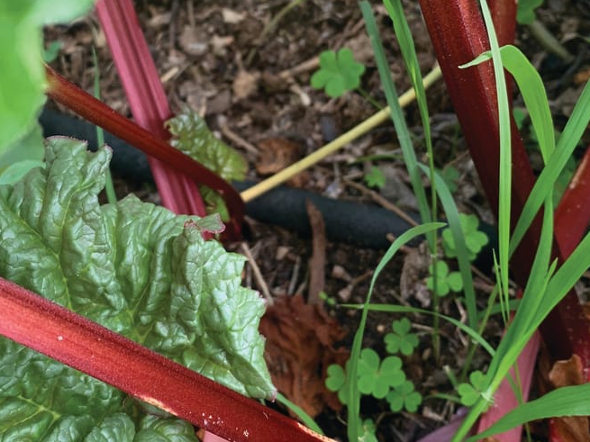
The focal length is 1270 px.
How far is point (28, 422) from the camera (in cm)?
46.4
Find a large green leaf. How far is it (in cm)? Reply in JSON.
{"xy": [45, 399], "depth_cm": 47.0}
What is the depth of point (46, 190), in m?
0.468
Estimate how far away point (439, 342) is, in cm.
59.5
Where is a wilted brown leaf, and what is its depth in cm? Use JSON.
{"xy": [302, 351], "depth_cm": 58.5}
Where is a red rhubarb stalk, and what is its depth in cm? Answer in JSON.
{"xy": [131, 370], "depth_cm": 41.3}
